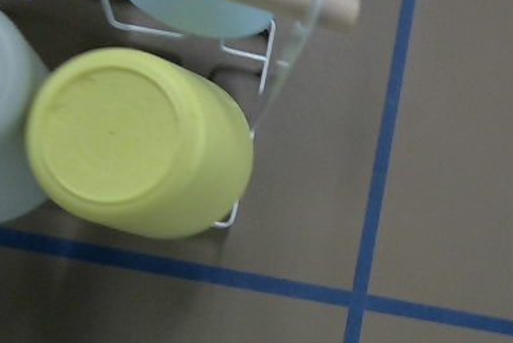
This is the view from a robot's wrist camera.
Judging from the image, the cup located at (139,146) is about 8.4 centimetres long.
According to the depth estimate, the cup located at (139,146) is 19.3 centimetres from the camera.
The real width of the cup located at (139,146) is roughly 5.6 centimetres.
